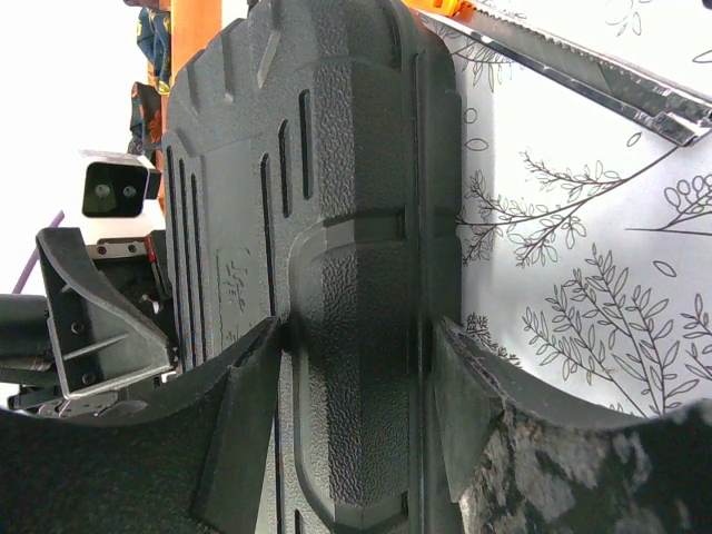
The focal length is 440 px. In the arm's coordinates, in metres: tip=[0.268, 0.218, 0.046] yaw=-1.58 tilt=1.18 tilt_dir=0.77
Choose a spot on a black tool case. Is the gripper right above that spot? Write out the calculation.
Black tool case: at (313, 144)
Spot straight below the gripper: (358, 326)
Gap right in the picture ≈ 0.003 m
Gap up in the picture ≈ 0.059 m
Picture right, in the arm's axes = (cos(yaw), sin(yaw)) = (cos(-1.58), sin(-1.58)) = (-0.009, -1.000)
Picture up, in the arm's axes = (-sin(yaw), cos(yaw)) = (1.000, -0.009)
Move = gap right * picture right + gap up * picture up = 0.003 * (-0.009, -1.000) + 0.059 * (1.000, -0.009) = (0.059, -0.004) m
Target = tip + move = (0.268, 0.218) + (0.059, -0.004) = (0.327, 0.214) m
Distance to move = sqrt(0.059^2 + (-0.004)^2) = 0.059 m
Lined up (within 0.02 m)? 0.059 >= 0.02, so no
